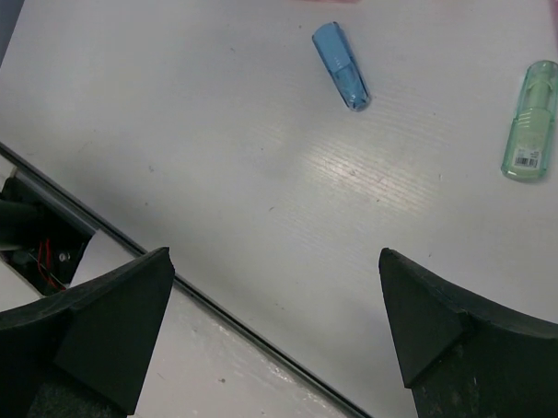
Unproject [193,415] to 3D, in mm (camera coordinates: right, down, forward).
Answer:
(-84, 204, 354)

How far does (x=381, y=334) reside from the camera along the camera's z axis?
28.6cm

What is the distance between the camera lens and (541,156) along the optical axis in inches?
9.43

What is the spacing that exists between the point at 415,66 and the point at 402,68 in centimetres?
1.0

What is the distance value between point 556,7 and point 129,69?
43.5 centimetres

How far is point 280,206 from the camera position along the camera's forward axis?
1.111 feet

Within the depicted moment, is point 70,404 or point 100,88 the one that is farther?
point 100,88

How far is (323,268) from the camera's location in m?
0.314

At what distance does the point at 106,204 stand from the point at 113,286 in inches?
15.07

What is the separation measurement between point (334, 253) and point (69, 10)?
51.9cm

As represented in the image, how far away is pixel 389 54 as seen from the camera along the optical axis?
30.7 centimetres

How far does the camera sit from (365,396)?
0.288 meters

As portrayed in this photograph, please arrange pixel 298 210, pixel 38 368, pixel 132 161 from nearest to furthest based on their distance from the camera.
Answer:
pixel 38 368, pixel 298 210, pixel 132 161

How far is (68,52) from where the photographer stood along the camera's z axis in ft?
1.682

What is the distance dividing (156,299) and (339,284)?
0.201 m

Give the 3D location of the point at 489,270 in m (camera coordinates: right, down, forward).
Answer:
(0.153, 0.045, 0.257)

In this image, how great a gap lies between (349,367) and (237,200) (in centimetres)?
18.4

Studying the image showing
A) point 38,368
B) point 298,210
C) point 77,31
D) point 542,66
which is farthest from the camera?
point 77,31

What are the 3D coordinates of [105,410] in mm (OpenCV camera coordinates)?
(-47, 55, 98)

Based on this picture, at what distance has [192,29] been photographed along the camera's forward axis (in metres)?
0.411

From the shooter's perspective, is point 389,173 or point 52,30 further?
point 52,30

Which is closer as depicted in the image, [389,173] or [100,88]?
[389,173]

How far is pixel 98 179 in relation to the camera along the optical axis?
45.7 centimetres
